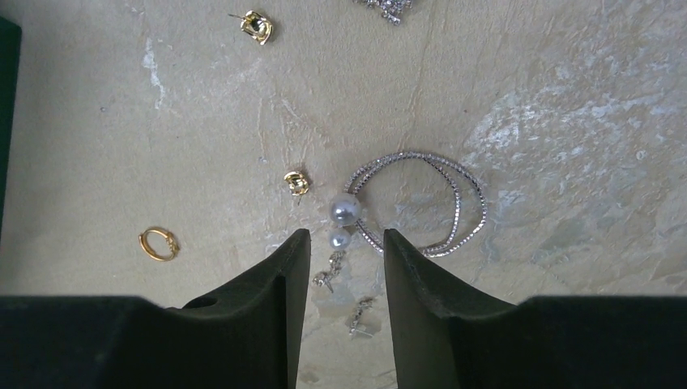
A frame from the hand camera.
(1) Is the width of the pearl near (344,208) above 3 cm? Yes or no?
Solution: no
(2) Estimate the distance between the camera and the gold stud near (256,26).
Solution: approx. 14.2 cm
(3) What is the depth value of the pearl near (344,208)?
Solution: approx. 16.5 cm
